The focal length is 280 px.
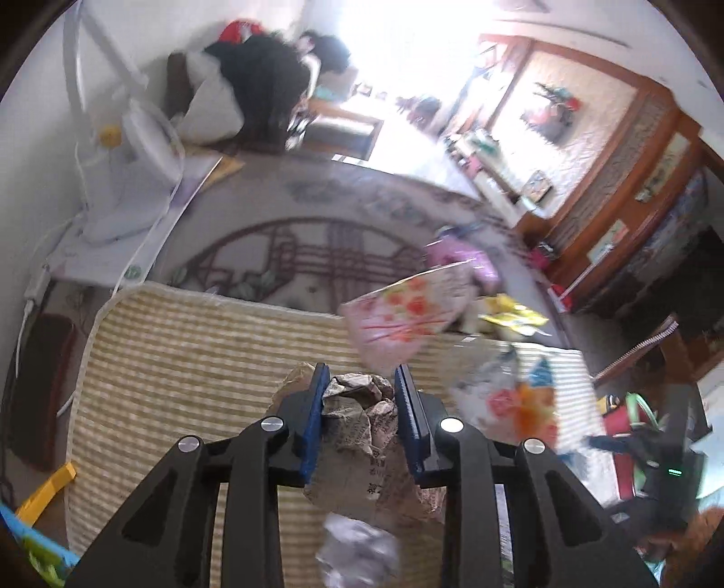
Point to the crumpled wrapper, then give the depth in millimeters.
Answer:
(362, 407), 108 millimeters

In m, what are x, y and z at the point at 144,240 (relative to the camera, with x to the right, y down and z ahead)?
(-0.267, -0.079, 0.257)

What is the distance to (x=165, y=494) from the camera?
45mm

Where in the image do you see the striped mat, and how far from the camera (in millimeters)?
[190, 362], 212 millimeters

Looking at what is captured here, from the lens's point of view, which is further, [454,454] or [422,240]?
[422,240]

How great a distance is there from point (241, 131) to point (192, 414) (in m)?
0.574

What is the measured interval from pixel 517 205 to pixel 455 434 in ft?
9.400

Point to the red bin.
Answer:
(624, 422)

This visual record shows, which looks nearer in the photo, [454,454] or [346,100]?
[454,454]

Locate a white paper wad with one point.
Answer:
(358,550)

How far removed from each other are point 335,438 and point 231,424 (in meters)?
0.148

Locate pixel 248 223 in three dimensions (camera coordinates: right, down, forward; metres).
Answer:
(-0.152, -0.109, 0.342)

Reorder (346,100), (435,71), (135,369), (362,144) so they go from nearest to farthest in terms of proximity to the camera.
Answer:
1. (135,369)
2. (362,144)
3. (346,100)
4. (435,71)

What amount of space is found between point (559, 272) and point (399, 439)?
8.808ft

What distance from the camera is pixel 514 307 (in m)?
0.336

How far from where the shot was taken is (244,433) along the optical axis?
7.0 cm

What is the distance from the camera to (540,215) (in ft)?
7.096

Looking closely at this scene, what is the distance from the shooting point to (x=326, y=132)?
1620mm

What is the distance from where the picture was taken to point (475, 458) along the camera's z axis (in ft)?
0.202

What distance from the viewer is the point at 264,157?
461 mm

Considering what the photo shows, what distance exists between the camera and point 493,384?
0.222m
